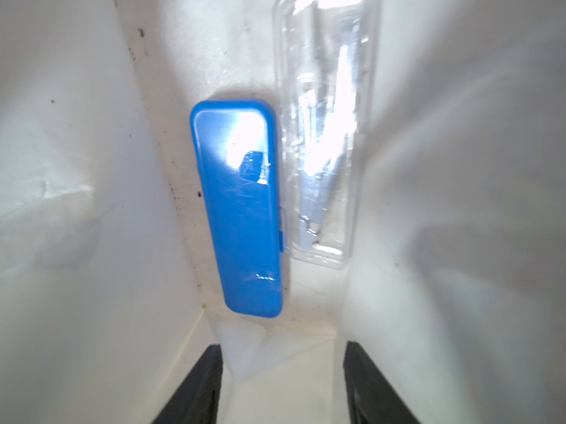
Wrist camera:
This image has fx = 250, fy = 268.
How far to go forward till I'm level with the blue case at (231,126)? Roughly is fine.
In the gripper's forward direction, the gap from the tips to the blue case at (231,126) measures 8 cm.
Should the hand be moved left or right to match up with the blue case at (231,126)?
For alignment with the blue case at (231,126), the direction of travel is left.
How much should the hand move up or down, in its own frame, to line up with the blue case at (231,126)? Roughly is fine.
The up/down offset of the blue case at (231,126) from the tool axis, in the tool frame, is 7 cm up.
